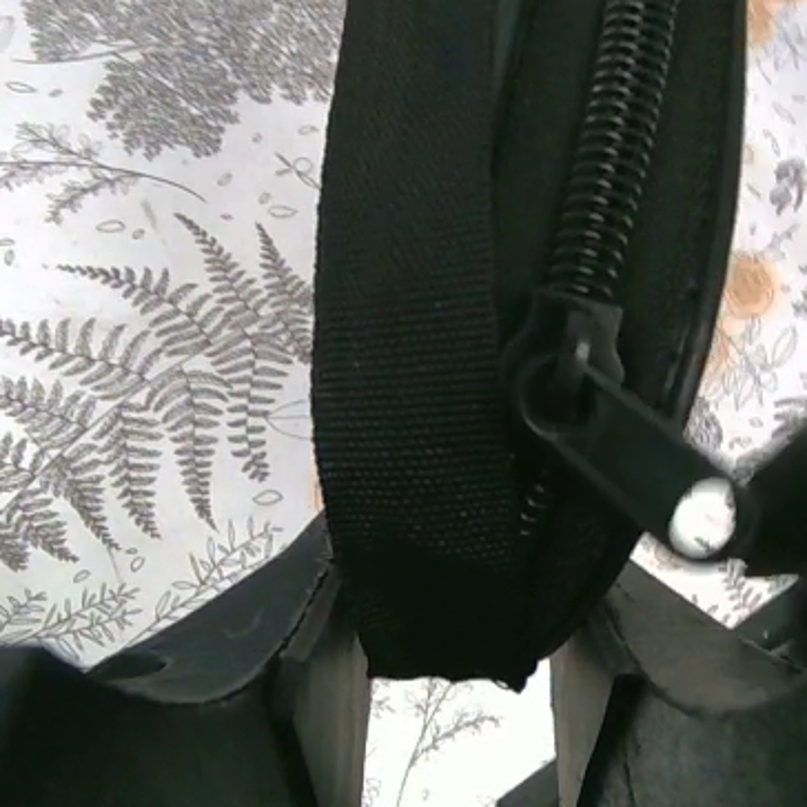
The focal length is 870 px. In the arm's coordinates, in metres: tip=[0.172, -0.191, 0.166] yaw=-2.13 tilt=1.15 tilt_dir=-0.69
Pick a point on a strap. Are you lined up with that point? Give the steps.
Strap: at (409, 391)
Where the gripper would land if it went straight down: (462, 510)
Offset right in the image ≈ -0.025 m
Offset up in the image ≈ 0.001 m
Image right, in the arm's axes = (cos(yaw), sin(yaw)) = (cos(-2.13), sin(-2.13)) = (-0.531, -0.848)
Image up, in the arm's axes = (-sin(yaw), cos(yaw)) = (0.848, -0.531)
Move = offset right × image right + offset up × image up = -0.025 × (-0.531, -0.848) + 0.001 × (0.848, -0.531) = (0.014, 0.021) m
Goal = tip + move = (0.172, -0.191) + (0.014, 0.021) = (0.186, -0.170) m
Length of the move = √(0.014² + 0.021²) = 0.025 m
Lined up (within 0.02 m)? 0.025 ≥ 0.02, so no
